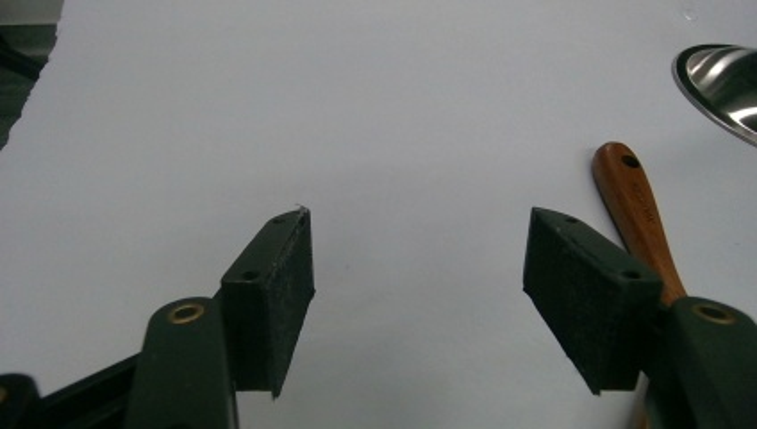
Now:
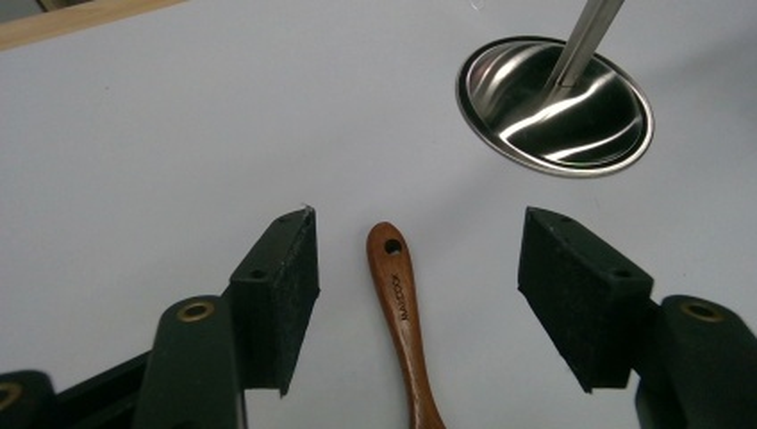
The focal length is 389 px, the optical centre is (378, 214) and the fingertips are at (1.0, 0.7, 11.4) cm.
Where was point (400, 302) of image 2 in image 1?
[644, 206]
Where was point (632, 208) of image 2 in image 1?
out of view
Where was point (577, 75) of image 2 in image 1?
out of view
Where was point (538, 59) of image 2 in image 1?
out of view
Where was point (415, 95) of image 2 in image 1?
[630, 66]
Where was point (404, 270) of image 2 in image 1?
[643, 181]
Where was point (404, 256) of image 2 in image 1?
[640, 171]
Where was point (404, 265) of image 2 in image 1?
[642, 177]
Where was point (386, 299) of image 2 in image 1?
[625, 201]
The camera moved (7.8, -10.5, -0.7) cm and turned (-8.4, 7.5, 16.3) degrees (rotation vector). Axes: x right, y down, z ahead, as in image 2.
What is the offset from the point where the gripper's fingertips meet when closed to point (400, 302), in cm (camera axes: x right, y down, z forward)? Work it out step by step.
In image 1: (644, 206)
Lens distortion: small
Corrected for the turn = (644, 206) rotated by (8.4, -7.5, -16.3) degrees = (562, 87)
Shift in y = 87 - 302 = -215 px
Pixels from centre = 87 - 214 = -127 px
Depth = (focal length × move down - pixels from centre × move ahead) / shift = (389 × (-10.5) - (-127) × (-0.7)) / (-215) = (-4084.5 - 88.9) / (-215) = -4173.4 / (-215) = 19.4 cm
Right of the camera = (x - centre x) × depth / focal length = (400 - 378) × 19.4 / 389 = 1.1 cm
Down from the camera = (y - centre y) × depth / focal length = (302 - 214) × 19.4 / 389 = 4.4 cm
From the fingertips = (right, down, depth) - fingertips = (1.1, 4.4, 19.4) - (1.0, 0.7, 11.4) = (0.1, 3.7, 8.0) cm
Is that point where the fingertips would close? no
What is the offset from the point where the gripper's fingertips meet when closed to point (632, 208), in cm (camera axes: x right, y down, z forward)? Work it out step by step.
In image 1: out of view, so can't triangulate
Depth by eye ≈ 24.7 cm
Right of the camera ≈ 16.3 cm
Down from the camera ≈ -0.4 cm
From the fingertips = (right, down, depth) - fingertips = (16.3, -0.4, 24.7) - (1.0, 0.7, 11.4) = (15.3, -1.1, 13.3) cm
Is that point where the fingertips would close? no
